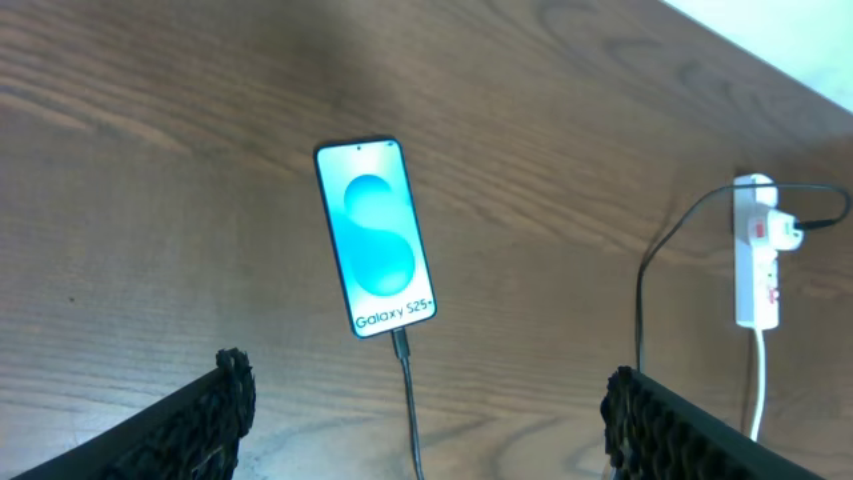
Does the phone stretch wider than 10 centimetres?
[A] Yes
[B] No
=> [B]
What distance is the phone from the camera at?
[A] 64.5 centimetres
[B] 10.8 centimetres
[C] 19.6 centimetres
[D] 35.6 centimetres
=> [D]
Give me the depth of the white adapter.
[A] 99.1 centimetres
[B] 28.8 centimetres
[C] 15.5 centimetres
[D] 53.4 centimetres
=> [D]
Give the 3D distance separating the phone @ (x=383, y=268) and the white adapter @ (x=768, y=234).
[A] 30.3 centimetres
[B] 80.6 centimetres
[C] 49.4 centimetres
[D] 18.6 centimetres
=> [C]
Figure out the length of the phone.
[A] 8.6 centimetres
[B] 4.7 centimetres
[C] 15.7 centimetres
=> [C]
